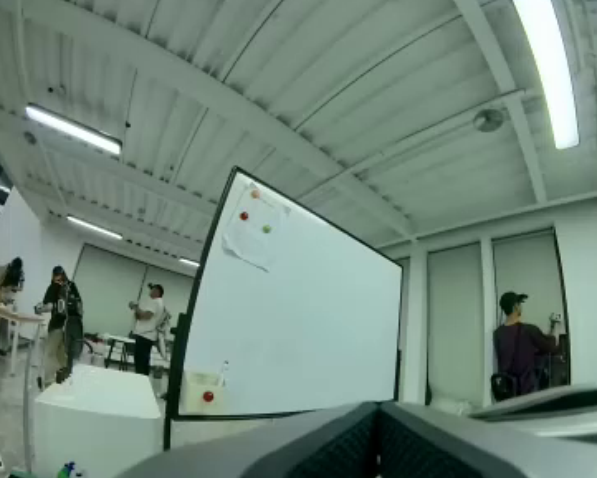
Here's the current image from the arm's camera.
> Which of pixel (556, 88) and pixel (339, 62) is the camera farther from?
Pixel (339, 62).
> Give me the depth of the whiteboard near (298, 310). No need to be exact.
Roughly 1.0 metres.
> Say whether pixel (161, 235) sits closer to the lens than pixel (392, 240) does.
No.
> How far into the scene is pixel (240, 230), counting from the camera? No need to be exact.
Roughly 0.9 metres.
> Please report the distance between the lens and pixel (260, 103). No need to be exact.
Roughly 2.0 metres.
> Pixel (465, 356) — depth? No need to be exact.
Roughly 1.9 metres.
